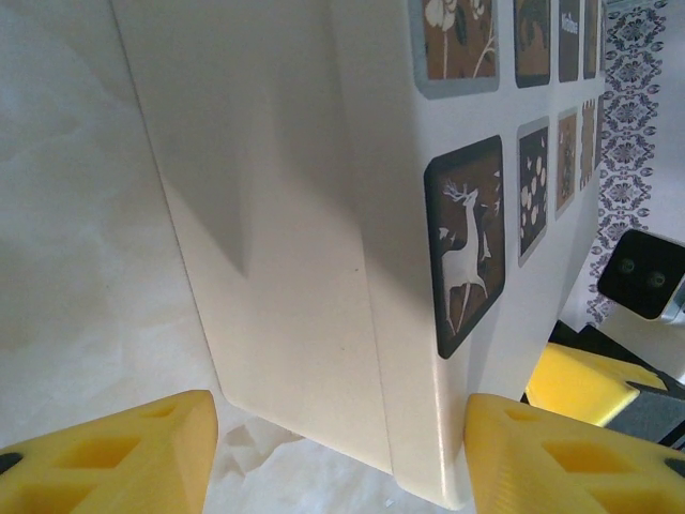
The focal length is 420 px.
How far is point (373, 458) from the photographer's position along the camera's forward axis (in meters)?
0.105

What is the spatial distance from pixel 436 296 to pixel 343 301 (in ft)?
0.072

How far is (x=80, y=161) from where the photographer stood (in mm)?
104

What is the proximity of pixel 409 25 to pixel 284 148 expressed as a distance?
0.112 feet

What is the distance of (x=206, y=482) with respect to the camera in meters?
0.090

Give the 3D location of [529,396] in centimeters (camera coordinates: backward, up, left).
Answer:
(-17.1, -5.6, -7.9)

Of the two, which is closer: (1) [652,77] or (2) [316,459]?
(2) [316,459]

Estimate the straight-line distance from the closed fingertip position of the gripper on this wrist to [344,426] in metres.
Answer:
0.016

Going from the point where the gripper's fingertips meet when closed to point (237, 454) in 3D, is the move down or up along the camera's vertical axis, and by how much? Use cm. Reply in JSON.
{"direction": "down", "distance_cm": 3.6}

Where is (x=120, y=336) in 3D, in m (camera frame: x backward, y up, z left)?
(-0.115, -0.021, 0.059)

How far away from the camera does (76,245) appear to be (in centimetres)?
10.5

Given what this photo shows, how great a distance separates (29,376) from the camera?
0.324 feet

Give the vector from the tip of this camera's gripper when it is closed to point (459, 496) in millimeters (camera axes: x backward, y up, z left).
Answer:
(-3, -20, -28)

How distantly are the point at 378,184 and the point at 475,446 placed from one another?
57 mm

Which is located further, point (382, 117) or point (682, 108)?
point (682, 108)

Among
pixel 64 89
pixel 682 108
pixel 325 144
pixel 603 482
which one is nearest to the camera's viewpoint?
pixel 603 482

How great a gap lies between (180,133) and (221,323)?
0.055 m

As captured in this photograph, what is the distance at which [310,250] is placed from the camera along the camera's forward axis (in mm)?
92

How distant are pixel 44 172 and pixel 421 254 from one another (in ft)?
0.293

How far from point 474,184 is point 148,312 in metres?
0.095

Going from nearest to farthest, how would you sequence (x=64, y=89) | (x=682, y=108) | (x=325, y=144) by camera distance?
1. (x=325, y=144)
2. (x=64, y=89)
3. (x=682, y=108)

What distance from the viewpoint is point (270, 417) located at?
0.129 m

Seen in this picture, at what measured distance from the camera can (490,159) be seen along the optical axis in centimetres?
9.3

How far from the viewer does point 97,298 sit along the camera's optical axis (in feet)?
0.361

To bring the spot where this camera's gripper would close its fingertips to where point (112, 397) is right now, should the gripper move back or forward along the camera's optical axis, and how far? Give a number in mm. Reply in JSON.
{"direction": "forward", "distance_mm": 21}

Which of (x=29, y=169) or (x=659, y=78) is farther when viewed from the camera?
(x=659, y=78)

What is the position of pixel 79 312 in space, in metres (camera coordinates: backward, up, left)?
(-0.107, -0.013, 0.065)
